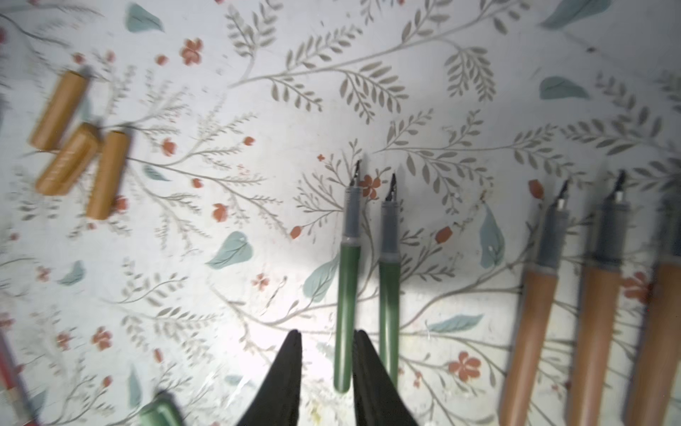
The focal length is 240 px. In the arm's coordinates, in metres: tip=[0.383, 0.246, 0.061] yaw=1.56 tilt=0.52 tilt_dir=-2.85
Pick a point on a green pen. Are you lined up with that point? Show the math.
Green pen: pixel (348, 268)
Spot straight below the gripper: (343, 308)
Error right in the image ≈ 0.003 m
Error up in the image ≈ 0.021 m
Image right, in the arm's axes = (cos(yaw), sin(yaw)) = (cos(1.56), sin(1.56)) = (0.011, 1.000)
Image up, in the arm's axes = (-sin(yaw), cos(yaw)) = (-1.000, 0.011)
Move = error right · image right + error up · image up = 0.003 · (0.011, 1.000) + 0.021 · (-1.000, 0.011) = (-0.021, 0.003) m
New position = tip + move = (0.383, 0.246) + (-0.021, 0.003) = (0.362, 0.249) m
Distance to move = √((-0.021)² + 0.003²) = 0.021 m
Lined up (within 0.02 m)? 0.021 ≥ 0.02, so no
